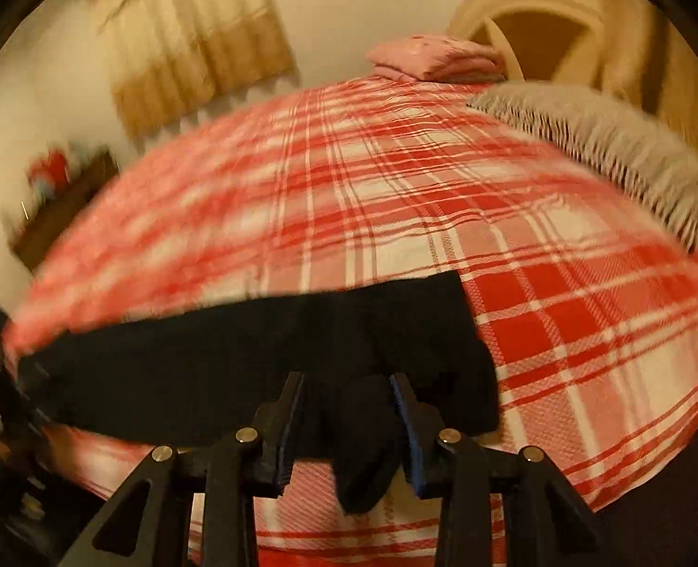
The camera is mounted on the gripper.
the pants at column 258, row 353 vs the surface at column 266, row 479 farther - The pants at column 258, row 353.
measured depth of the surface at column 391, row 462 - 105 mm.
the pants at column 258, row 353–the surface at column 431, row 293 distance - 120 mm.
